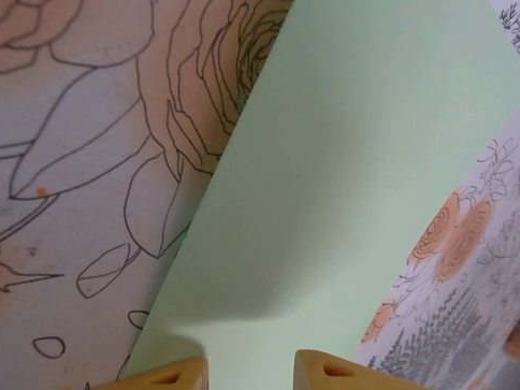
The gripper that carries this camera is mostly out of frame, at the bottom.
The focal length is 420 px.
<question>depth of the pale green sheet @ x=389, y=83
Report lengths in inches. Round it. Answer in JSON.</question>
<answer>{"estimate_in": 3}</answer>
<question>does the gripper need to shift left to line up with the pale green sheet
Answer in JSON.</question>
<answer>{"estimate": false}</answer>
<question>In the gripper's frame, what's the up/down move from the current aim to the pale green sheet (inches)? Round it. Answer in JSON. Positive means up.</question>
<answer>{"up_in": 2}</answer>
